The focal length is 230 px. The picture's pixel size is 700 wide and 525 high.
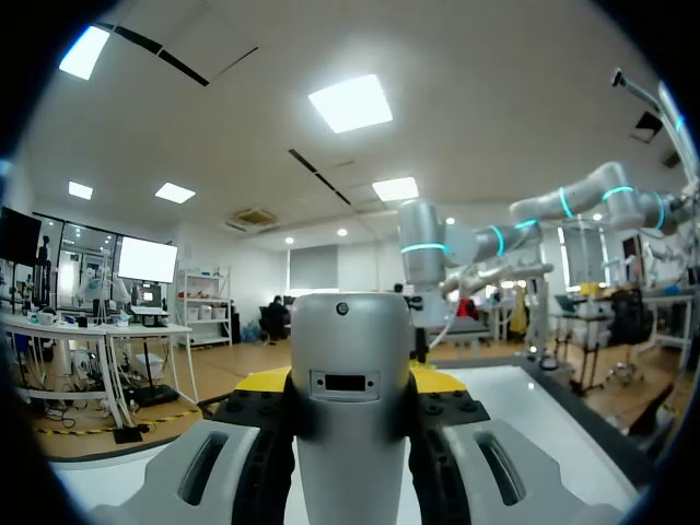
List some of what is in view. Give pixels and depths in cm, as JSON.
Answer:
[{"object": "probe", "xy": [349, 371], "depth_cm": 7.6}]

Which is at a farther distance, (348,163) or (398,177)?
(398,177)

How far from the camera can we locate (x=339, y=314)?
80mm

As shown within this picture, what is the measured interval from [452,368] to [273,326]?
16.363ft

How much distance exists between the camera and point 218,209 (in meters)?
3.57

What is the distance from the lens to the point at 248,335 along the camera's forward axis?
486.2cm

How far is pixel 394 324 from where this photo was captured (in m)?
0.08

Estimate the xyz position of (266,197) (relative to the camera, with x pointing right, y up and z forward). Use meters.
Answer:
(-1.423, 1.164, 3.393)

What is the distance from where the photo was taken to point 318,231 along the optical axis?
189.48 inches

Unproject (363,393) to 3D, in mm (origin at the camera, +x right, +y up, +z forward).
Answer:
(3, -44, 74)

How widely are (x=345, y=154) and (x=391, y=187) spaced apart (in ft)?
3.35

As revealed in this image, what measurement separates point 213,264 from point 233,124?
3.55 meters

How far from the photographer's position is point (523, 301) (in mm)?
3349

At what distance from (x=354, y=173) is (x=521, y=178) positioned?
2521 millimetres

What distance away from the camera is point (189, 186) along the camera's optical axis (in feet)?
8.73

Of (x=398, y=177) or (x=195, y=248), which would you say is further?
(x=195, y=248)

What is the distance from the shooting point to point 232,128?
1778mm

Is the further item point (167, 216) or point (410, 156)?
point (167, 216)
